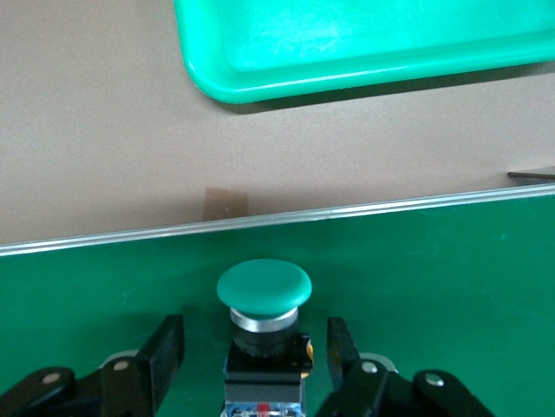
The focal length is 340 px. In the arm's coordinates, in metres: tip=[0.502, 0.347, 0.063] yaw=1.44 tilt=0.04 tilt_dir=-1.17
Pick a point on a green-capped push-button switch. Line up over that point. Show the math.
Green-capped push-button switch: at (263, 291)
Where the gripper would land: (257, 332)
Gap right in the picture ≈ 0.006 m
Gap up in the picture ≈ 0.033 m
Picture right, in the arm's axes = (cos(yaw), sin(yaw)) = (cos(1.44), sin(1.44)) = (0.130, 0.991)
Picture up, in the arm's axes = (-sin(yaw), cos(yaw)) = (-0.991, 0.130)
Move = gap right × picture right + gap up × picture up = 0.006 × (0.130, 0.991) + 0.033 × (-0.991, 0.130) = (-0.032, 0.010) m
Goal = tip + move = (0.502, 0.347) + (-0.032, 0.010) = (0.470, 0.357) m
Length of the move = √((-0.032)² + 0.010²) = 0.034 m
Lined up to begin with (within 0.02 m)? 0.034 ≥ 0.02, so no
